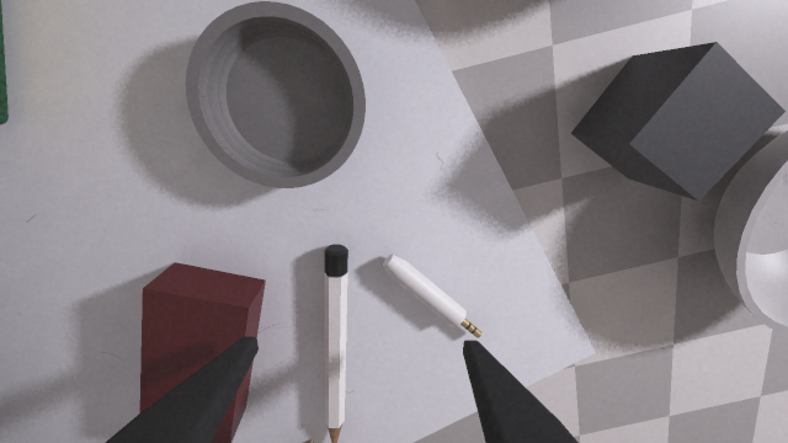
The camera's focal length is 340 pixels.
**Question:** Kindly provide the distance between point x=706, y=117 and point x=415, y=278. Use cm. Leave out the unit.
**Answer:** 10.4

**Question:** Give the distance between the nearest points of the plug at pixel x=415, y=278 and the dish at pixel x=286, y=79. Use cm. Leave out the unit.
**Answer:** 4.2

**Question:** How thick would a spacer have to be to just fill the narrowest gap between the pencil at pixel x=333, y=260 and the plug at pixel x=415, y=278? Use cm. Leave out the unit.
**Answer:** 1.4

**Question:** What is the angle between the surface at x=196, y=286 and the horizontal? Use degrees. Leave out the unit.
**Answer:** 90

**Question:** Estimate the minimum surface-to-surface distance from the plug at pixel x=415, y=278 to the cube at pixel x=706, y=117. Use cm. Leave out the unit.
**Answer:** 7.9

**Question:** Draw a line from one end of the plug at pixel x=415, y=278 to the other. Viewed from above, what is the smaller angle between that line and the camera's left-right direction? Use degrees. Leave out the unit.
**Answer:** 43

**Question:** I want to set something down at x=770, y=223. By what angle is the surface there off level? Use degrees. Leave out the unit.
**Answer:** 0

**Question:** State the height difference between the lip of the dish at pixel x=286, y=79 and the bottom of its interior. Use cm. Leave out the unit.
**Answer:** 1.2

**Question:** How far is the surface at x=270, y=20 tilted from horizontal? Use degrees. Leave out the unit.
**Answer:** 78

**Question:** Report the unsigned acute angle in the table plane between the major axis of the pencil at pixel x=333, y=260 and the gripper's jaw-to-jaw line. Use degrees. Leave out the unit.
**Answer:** 87

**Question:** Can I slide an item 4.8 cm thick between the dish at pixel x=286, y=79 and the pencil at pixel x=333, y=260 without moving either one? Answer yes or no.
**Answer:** No.

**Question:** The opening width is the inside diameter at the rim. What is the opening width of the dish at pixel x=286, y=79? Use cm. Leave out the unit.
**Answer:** 4.7

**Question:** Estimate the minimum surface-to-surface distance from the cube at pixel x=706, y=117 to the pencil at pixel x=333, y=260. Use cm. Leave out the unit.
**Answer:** 9.6

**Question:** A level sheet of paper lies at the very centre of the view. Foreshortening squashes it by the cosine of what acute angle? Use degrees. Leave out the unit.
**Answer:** 20

